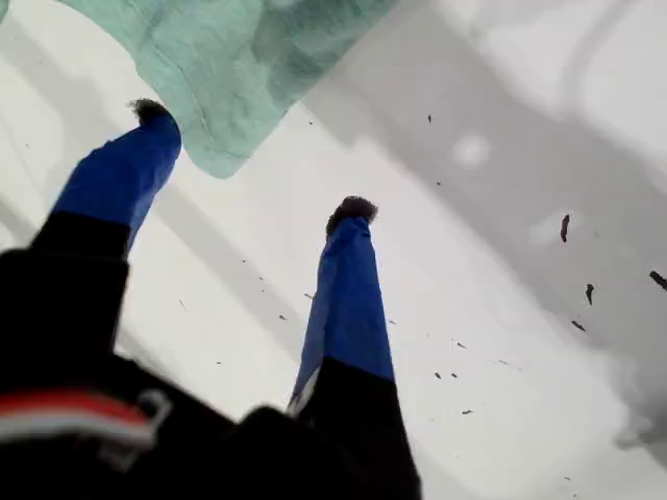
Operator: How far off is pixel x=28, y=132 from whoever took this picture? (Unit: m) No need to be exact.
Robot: about 0.31 m
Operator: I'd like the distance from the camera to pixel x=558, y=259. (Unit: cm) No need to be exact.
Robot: about 19 cm
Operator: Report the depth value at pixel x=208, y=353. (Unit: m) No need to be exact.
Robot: about 0.35 m
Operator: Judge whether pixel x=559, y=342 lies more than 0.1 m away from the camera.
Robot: yep
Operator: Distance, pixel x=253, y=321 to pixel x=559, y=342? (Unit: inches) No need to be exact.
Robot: about 7 in
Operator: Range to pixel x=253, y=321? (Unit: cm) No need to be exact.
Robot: about 31 cm
